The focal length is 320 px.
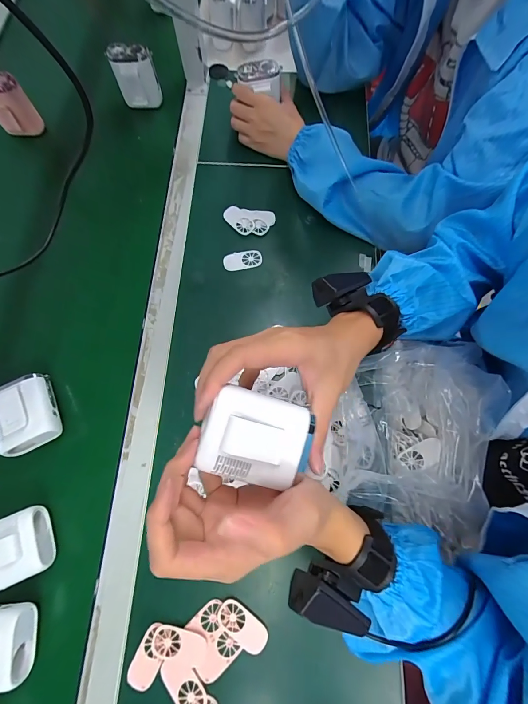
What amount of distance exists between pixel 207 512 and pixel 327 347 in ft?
0.527

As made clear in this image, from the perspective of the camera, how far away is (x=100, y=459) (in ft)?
1.592

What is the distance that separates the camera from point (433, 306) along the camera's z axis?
33.4cm

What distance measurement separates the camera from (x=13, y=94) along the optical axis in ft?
1.733

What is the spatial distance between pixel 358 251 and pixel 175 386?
347 mm

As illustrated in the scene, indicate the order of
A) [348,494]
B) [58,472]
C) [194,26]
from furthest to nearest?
[194,26], [58,472], [348,494]

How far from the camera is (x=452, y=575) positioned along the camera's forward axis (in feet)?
0.945

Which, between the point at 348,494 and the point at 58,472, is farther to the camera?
the point at 58,472

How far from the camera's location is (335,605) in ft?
0.839

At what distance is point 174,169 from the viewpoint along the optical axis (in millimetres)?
544

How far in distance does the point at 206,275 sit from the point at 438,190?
332 millimetres

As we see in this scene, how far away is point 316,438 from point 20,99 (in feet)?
2.392

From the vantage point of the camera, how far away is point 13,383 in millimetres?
397

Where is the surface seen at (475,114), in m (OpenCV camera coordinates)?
(0.252, -0.283, 0.380)

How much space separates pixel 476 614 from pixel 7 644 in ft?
1.441

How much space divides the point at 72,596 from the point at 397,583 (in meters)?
0.376

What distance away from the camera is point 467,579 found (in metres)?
0.289

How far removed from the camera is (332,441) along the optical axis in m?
0.407

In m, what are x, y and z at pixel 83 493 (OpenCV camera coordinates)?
(-0.251, 0.196, 0.451)

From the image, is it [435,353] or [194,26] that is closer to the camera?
[435,353]

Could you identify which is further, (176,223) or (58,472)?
(176,223)

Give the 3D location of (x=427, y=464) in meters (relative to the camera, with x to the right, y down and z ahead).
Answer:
(0.198, 0.136, 0.397)

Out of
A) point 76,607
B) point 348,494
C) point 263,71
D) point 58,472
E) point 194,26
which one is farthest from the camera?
point 194,26
